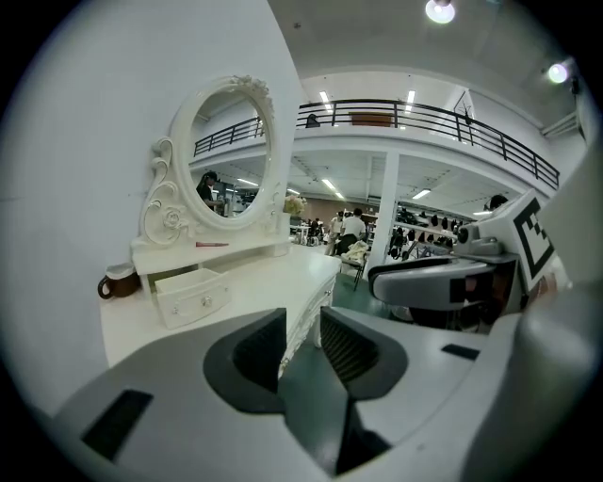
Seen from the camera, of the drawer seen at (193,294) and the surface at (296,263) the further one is the surface at (296,263).
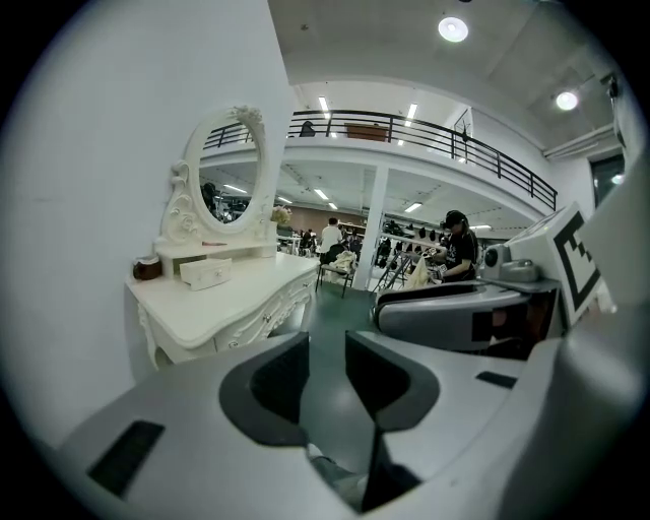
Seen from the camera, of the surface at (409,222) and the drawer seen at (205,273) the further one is the surface at (409,222).
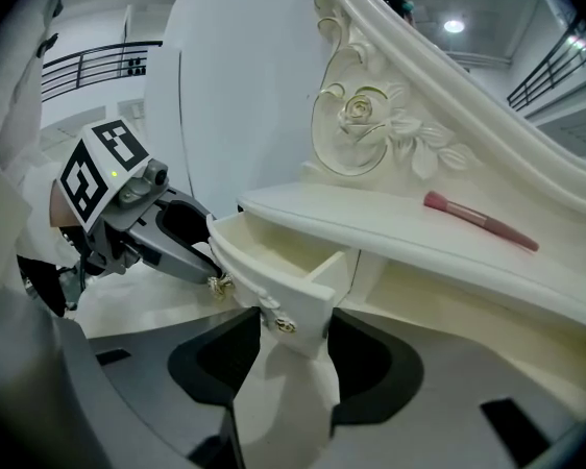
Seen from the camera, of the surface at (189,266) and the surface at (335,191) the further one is the surface at (335,191).
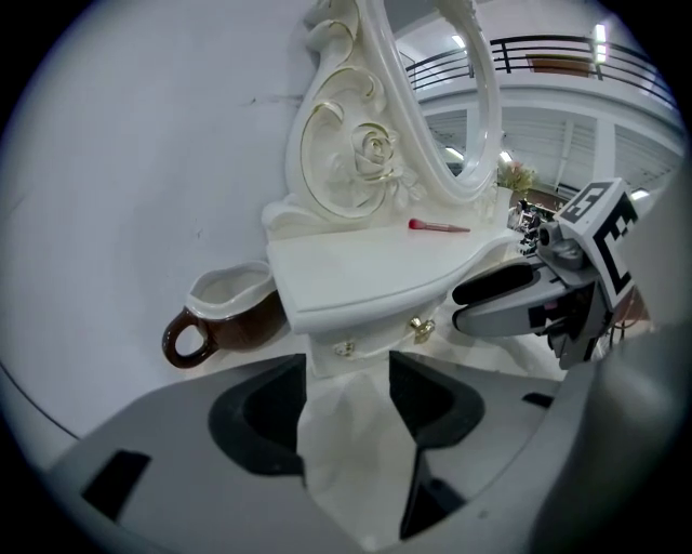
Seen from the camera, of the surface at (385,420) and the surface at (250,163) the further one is the surface at (250,163).
